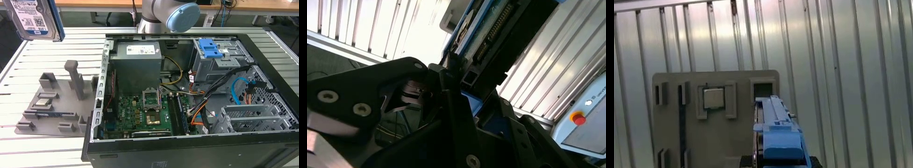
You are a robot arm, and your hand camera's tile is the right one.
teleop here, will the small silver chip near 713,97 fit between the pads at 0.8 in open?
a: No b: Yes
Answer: a
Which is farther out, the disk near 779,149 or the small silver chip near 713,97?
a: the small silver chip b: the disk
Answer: a
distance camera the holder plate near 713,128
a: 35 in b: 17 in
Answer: b
